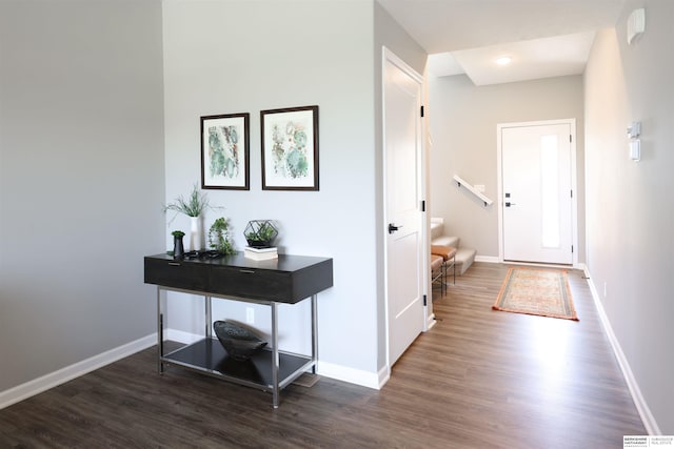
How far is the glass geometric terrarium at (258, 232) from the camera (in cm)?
292.2
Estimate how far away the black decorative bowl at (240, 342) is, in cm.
286.9
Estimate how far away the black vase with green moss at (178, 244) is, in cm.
293.6
